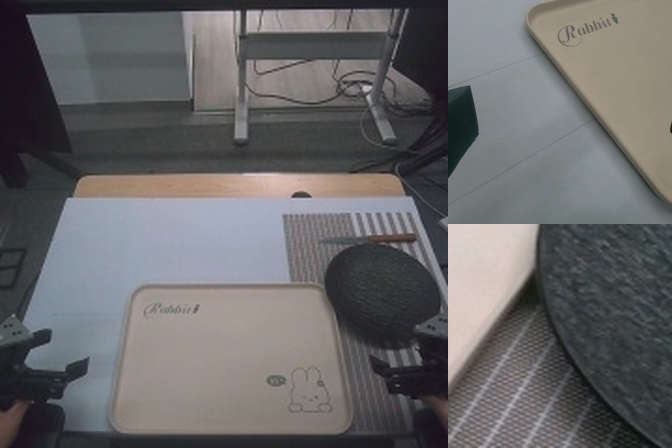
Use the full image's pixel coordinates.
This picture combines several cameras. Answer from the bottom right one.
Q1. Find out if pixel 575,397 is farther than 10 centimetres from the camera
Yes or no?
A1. Yes

